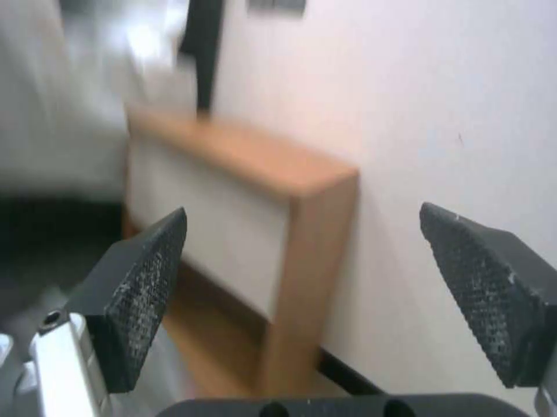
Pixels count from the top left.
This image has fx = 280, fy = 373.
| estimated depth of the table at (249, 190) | 43 cm |
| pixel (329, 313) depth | 76 cm |
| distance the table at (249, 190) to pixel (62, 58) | 33 cm |
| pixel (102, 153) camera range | 54 cm |
